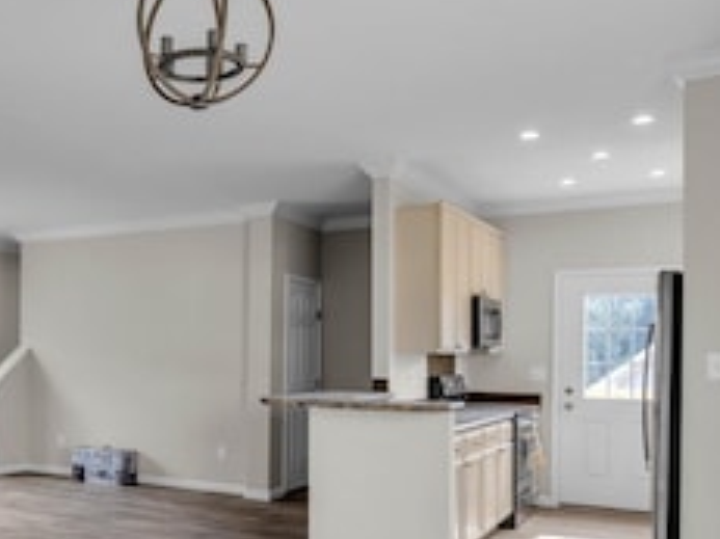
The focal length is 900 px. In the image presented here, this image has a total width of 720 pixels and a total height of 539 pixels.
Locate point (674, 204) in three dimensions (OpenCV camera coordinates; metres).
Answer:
(2.37, -0.47, 8.26)

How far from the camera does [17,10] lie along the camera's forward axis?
354 centimetres

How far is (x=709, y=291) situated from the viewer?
4.65 meters

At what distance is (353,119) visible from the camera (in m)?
5.52

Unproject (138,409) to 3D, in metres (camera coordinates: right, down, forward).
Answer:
(-2.21, 1.40, 8.69)

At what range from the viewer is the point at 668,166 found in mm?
7225

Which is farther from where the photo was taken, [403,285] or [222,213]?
[222,213]

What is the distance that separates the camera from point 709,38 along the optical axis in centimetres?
451

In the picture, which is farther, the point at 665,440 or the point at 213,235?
the point at 213,235

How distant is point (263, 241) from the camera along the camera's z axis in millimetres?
8203

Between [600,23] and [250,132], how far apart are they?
2165 millimetres

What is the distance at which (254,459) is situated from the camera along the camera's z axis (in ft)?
26.5

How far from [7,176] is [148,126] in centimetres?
175

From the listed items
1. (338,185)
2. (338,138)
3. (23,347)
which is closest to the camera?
(338,138)

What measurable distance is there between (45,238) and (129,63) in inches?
217

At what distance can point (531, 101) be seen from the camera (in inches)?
211

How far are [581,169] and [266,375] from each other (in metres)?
2.96

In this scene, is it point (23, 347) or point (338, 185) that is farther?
point (23, 347)

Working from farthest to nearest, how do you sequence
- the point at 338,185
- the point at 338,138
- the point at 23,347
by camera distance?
the point at 23,347 > the point at 338,185 > the point at 338,138

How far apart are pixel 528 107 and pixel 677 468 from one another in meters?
2.06

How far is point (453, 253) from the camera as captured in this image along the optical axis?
6.87m

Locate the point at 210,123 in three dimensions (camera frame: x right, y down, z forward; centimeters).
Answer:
(-92, -87, 543)

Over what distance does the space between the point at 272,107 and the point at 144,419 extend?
14.8 ft
